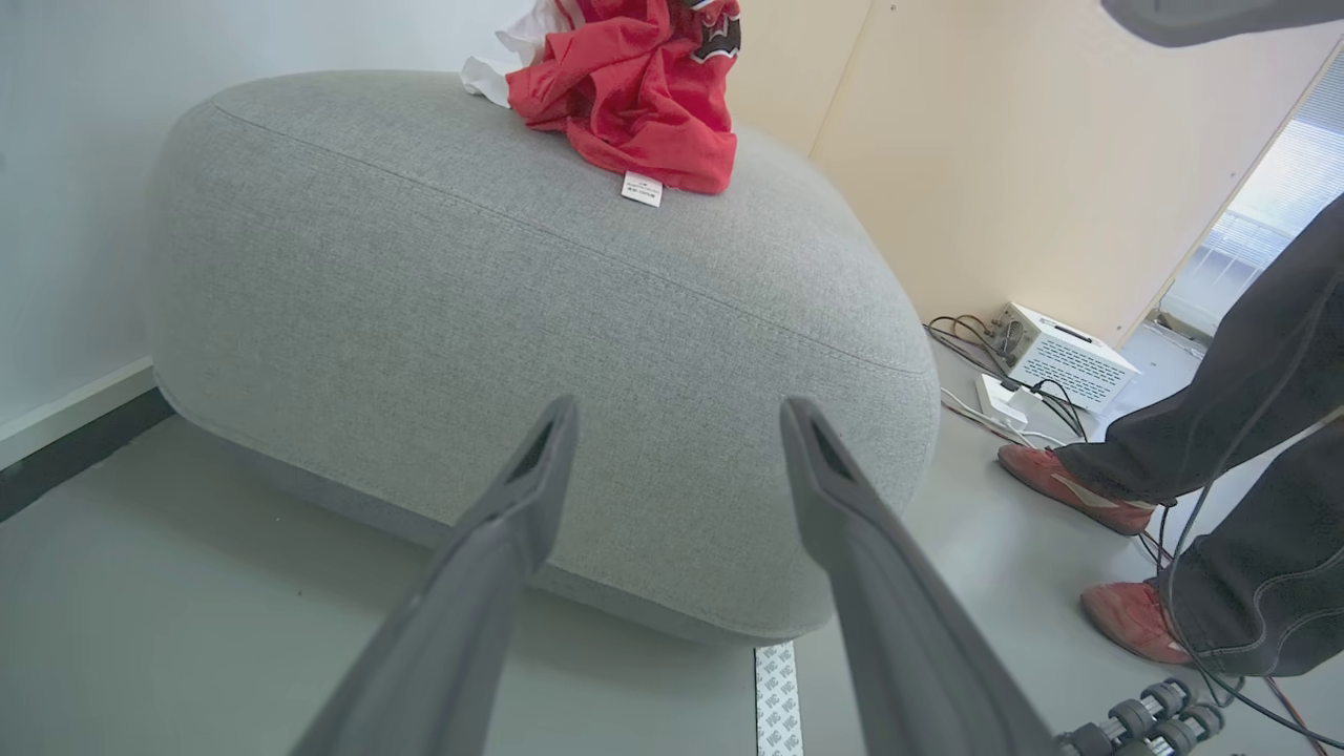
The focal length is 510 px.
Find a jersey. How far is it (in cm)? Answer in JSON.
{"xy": [639, 95], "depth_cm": 33.2}
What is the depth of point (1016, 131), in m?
1.19
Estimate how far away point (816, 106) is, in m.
1.21
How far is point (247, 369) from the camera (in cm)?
31.2
